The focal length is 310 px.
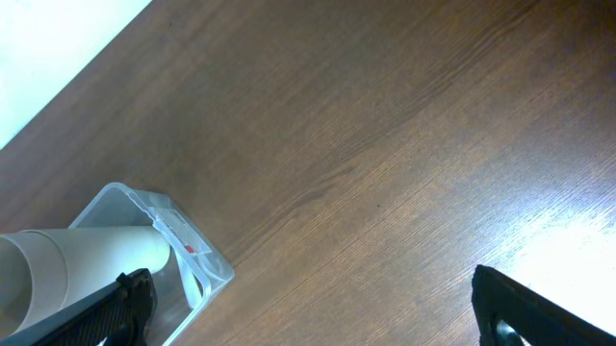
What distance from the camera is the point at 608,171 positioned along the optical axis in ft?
1.169

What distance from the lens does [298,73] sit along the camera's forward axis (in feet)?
1.452

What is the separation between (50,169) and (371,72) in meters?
0.531

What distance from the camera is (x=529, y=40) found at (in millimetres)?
388

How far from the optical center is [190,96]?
0.472m

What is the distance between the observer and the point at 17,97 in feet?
1.591

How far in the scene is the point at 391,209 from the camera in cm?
39.9

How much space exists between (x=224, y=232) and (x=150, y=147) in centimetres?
17.7

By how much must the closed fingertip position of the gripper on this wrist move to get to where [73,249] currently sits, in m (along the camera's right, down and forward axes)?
(-0.217, 0.038, 0.195)

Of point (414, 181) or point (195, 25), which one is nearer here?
point (414, 181)

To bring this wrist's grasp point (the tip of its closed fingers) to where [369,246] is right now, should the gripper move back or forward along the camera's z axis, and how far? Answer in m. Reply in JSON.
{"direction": "forward", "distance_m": 0.305}

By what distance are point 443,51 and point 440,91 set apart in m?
0.055

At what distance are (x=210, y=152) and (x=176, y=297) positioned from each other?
212mm

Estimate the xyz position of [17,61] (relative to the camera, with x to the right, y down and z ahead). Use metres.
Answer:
(-0.413, -0.158, 0.445)

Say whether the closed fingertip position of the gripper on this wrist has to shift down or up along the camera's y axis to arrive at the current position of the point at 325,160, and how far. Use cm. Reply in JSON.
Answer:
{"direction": "up", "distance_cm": 5.0}

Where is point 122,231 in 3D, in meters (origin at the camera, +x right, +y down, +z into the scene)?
(-0.224, 0.073, 0.380)

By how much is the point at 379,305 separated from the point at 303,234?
0.427ft

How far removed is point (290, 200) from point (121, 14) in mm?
401

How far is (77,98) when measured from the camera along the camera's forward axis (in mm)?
512

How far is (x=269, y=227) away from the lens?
0.427 meters

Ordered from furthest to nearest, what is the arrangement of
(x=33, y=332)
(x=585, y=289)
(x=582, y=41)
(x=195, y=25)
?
(x=195, y=25) → (x=582, y=41) → (x=585, y=289) → (x=33, y=332)

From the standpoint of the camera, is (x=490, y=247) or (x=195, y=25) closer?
(x=490, y=247)

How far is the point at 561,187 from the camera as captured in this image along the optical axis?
1.195 ft

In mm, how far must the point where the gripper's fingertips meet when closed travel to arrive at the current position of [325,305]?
338

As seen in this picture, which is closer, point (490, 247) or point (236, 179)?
point (490, 247)

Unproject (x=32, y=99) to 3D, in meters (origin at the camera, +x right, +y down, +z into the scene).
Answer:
(-0.444, -0.118, 0.503)

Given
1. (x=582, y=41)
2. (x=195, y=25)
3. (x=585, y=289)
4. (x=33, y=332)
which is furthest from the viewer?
(x=195, y=25)
